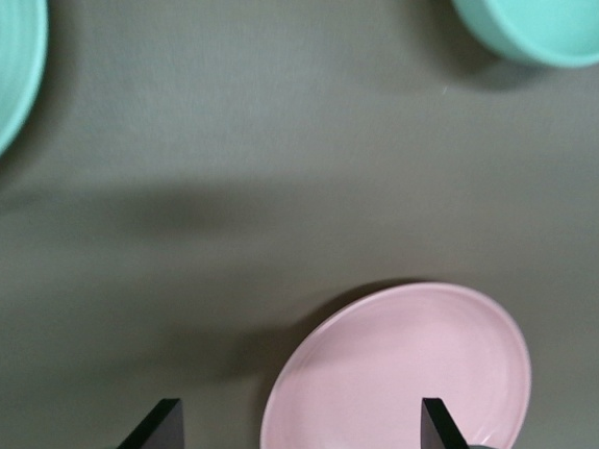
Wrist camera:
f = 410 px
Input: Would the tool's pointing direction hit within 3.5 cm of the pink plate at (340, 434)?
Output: no
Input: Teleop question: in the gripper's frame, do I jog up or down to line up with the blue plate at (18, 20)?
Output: Go up.
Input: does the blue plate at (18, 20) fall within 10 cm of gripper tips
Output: no
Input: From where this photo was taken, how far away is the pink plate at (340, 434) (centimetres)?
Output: Maybe 28.6 cm.
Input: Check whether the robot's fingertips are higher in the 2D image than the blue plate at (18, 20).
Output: No.
